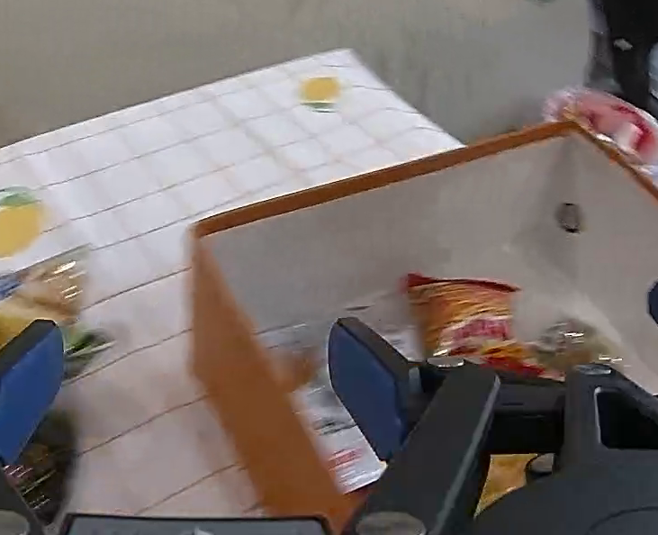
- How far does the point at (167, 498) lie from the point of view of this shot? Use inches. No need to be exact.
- 13 inches
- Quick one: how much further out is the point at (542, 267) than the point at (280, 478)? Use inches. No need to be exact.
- 8 inches
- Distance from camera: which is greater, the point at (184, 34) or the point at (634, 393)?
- The point at (184, 34)
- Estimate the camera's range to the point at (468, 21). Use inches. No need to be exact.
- 36 inches
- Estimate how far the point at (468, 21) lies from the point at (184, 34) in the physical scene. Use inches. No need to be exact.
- 17 inches
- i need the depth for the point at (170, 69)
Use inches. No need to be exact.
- 25 inches
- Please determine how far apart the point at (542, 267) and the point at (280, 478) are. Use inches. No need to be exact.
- 11 inches
